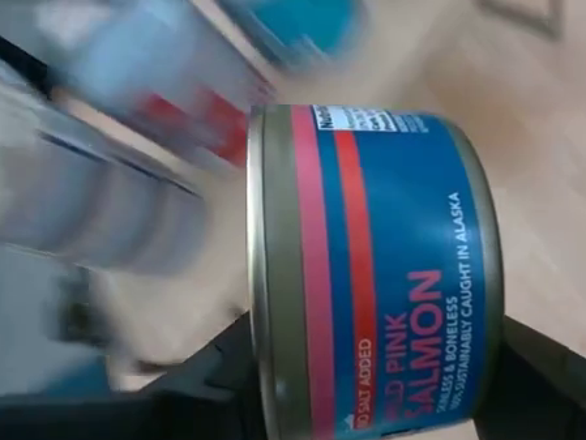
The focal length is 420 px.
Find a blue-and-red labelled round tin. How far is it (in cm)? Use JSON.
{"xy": [375, 252], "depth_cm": 6.7}
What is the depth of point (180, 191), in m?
0.288
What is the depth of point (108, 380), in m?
0.484
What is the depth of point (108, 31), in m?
0.214
